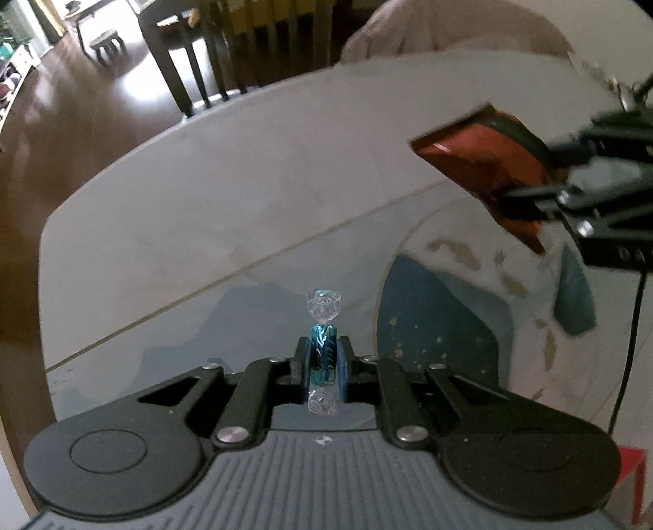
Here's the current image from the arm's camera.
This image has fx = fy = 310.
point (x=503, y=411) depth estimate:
2.4 inches.
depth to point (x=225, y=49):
54.2 inches.
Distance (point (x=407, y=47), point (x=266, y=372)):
26.8 inches.
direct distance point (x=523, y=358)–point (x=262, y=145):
12.0 inches.
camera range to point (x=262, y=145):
10.6 inches.
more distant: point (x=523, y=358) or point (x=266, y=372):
Point (x=523, y=358).
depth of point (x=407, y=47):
19.7 inches.
